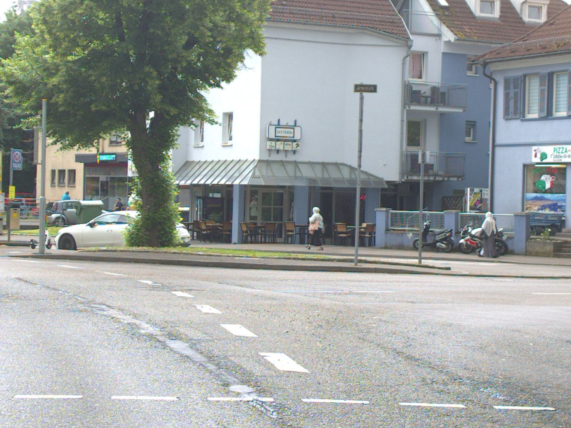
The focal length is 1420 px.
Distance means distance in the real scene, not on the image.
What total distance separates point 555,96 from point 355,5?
34.4 ft

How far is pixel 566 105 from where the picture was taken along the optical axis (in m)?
52.2

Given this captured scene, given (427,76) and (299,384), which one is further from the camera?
(427,76)

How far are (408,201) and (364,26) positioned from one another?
27.7 ft

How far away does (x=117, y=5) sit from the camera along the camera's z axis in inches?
1423

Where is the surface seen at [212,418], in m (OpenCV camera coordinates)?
(-0.50, 1.38, 9.64)

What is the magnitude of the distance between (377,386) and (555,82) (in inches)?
1656

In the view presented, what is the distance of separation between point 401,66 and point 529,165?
25.0 ft

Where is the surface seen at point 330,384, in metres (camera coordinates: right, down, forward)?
(0.37, 1.39, 11.63)

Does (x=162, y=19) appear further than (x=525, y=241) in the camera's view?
No

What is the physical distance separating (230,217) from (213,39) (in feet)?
91.2

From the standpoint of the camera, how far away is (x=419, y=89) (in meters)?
58.5

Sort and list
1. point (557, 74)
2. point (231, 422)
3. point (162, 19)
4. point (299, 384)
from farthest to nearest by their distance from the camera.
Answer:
point (557, 74), point (162, 19), point (299, 384), point (231, 422)

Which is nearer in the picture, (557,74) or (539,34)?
(557,74)

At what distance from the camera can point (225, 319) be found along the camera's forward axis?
17.6m

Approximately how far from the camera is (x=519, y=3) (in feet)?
211

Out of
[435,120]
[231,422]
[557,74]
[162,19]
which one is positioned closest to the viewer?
[231,422]

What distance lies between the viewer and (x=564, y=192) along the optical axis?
172 feet

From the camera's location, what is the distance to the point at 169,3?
36.4m

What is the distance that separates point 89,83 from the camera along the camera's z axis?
37363 millimetres

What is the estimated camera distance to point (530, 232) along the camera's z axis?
48.8 meters

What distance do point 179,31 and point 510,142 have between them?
70.6ft

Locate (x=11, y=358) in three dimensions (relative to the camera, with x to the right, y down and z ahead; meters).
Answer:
(-2.49, 1.31, 12.89)
